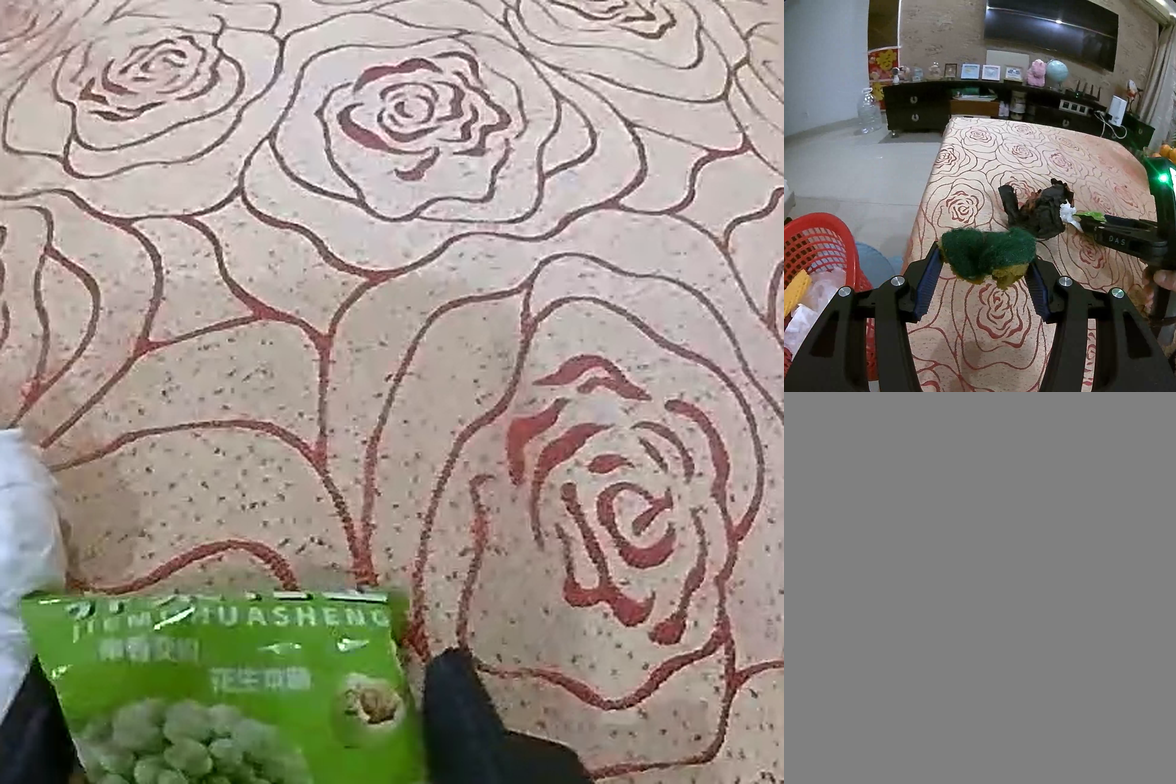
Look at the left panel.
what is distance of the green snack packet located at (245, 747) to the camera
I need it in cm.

Along the camera's viewing axis, the green snack packet located at (245, 747) is 10.3 centimetres out.

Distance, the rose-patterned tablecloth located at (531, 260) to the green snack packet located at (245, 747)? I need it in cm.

In the real scene, the rose-patterned tablecloth located at (531, 260) and the green snack packet located at (245, 747) are separated by 13.2 centimetres, point to point.

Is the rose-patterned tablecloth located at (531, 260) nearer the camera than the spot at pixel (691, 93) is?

Yes.

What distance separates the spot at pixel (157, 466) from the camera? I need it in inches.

The spot at pixel (157, 466) has a depth from the camera of 6.1 inches.

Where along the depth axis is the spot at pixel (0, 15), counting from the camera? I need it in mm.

From where the picture was taken, the spot at pixel (0, 15) is about 330 millimetres away.

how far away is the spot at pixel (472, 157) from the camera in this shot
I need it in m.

Seen from the camera, the spot at pixel (472, 157) lies at a depth of 0.226 metres.

